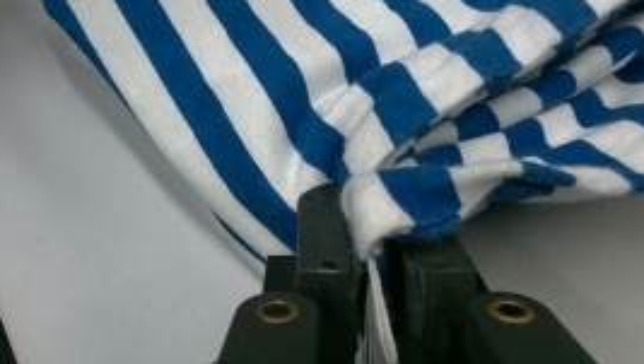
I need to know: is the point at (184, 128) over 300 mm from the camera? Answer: No.
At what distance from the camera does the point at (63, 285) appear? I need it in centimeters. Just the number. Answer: 13.2
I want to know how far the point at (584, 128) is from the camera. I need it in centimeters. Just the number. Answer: 10.6
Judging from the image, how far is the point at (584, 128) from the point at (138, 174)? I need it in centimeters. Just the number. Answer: 11.2
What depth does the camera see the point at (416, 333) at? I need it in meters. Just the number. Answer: 0.074
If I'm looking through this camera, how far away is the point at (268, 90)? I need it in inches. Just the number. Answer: 4.7
